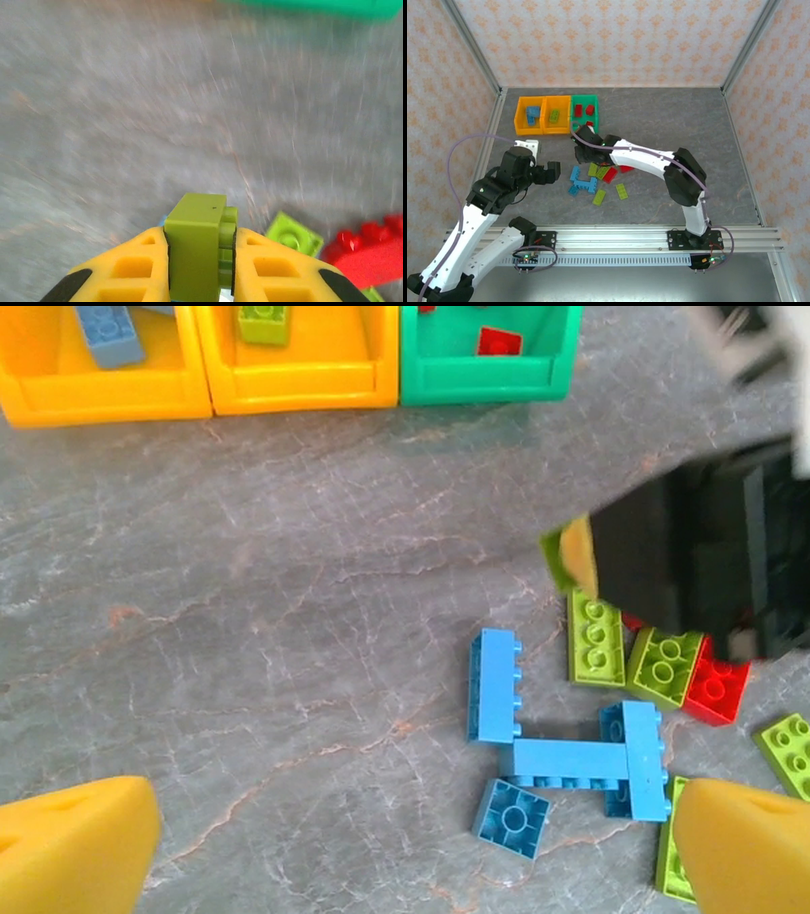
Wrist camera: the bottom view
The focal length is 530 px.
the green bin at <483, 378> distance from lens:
35cm
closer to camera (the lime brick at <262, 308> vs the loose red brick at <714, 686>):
the loose red brick
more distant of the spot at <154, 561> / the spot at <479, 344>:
the spot at <479, 344>
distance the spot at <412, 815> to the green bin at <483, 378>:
28cm
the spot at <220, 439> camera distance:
36cm
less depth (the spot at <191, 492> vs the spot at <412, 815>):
the spot at <412, 815>
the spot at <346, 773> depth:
30cm
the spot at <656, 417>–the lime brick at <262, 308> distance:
31cm
